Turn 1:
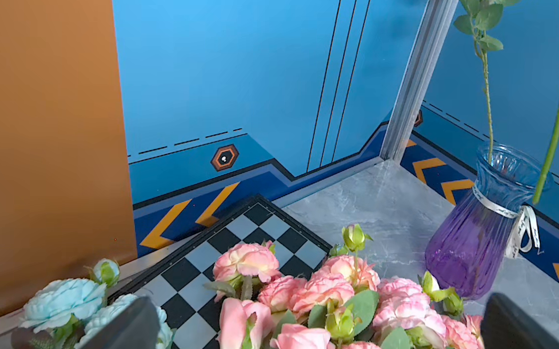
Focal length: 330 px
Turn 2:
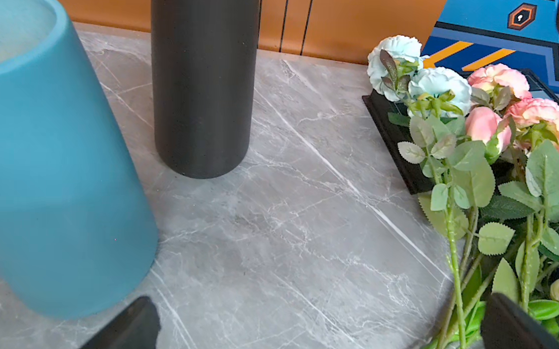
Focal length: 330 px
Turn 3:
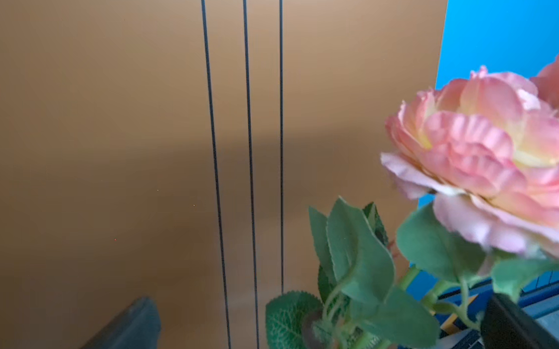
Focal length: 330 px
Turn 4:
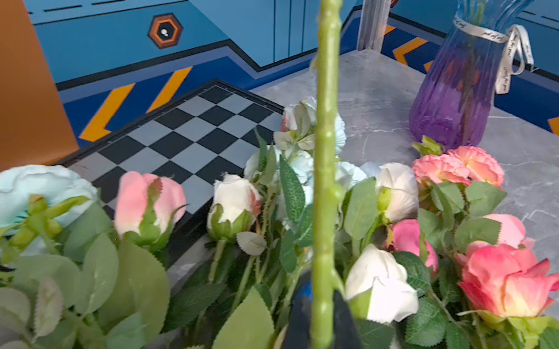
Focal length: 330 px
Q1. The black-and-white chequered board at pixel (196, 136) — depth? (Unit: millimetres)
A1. 413 mm

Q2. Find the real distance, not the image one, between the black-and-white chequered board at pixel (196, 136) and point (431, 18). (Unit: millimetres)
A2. 518 mm

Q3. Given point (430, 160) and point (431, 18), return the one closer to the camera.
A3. point (430, 160)

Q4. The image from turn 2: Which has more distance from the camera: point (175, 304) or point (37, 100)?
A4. point (175, 304)

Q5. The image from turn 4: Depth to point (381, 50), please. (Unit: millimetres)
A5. 729 mm

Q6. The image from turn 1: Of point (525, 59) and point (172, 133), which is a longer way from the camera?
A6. point (525, 59)

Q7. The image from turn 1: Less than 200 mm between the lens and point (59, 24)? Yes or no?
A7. no

